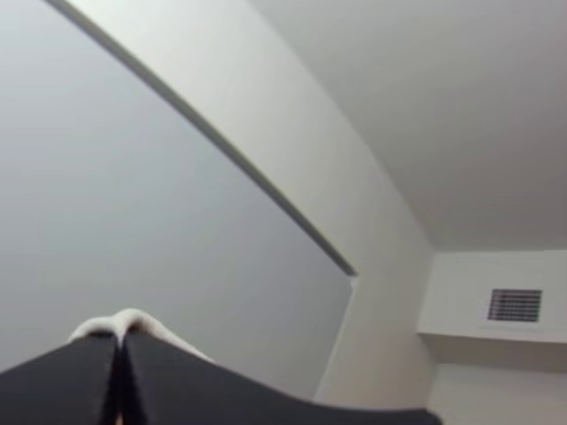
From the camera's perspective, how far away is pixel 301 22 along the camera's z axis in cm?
115.4

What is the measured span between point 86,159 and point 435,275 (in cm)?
158.7

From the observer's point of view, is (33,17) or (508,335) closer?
(33,17)

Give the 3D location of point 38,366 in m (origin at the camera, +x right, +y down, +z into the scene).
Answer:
(-0.037, 0.025, 0.064)

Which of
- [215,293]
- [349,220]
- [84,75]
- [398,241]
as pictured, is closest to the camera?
[84,75]

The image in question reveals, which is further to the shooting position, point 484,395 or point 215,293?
point 484,395

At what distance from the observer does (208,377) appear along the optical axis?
0.222 feet

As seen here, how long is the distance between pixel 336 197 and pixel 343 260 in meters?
0.186

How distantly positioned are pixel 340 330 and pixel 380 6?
0.901 metres

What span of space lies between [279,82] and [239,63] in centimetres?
14.3

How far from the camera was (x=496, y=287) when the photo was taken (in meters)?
1.813

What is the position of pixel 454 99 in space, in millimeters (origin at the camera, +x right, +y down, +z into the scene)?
(501, -305, 1250)

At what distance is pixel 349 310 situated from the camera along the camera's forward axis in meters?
1.433

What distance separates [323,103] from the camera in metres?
1.362

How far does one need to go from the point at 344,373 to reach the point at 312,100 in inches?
32.28

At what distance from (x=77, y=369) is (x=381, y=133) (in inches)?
57.01

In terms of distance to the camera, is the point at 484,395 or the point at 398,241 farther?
the point at 484,395

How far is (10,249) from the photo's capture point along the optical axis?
703 mm

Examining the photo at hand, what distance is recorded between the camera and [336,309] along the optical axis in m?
1.389

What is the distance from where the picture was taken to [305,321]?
4.199ft

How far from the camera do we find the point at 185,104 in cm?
98.8

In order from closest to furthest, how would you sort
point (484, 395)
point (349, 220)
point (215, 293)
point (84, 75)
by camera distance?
point (84, 75)
point (215, 293)
point (349, 220)
point (484, 395)

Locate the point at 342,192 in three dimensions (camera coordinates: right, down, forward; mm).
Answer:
(178, -60, 1407)
